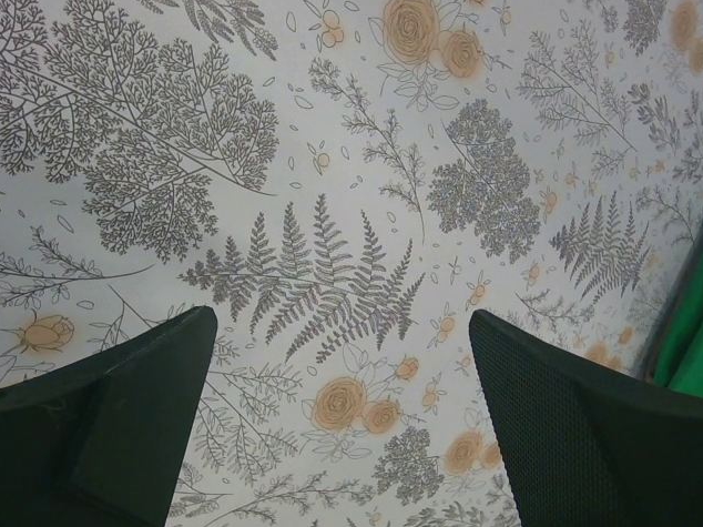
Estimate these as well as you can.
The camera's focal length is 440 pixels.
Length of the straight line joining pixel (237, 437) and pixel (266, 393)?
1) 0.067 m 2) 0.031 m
2
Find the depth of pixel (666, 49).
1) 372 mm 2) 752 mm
1
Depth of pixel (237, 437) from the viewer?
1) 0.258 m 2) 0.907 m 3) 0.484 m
1
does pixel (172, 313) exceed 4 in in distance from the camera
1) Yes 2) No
1
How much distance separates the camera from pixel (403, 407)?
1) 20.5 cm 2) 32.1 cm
2
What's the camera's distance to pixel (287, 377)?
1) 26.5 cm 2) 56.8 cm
1
